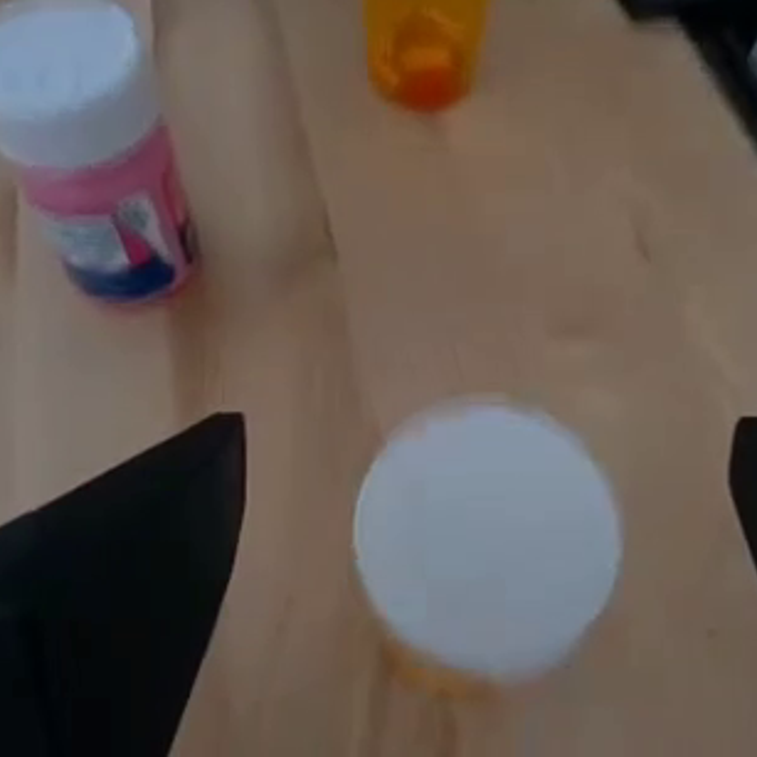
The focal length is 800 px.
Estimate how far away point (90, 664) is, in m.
0.065
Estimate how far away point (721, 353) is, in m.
0.232
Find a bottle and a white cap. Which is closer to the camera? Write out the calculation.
Bottle: at (57, 70), depth ≈ 16.9 cm
White cap: at (489, 543), depth ≈ 13.1 cm
Comparison: 13.1 < 16.9
Closer: white cap
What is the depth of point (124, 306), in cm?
22.8
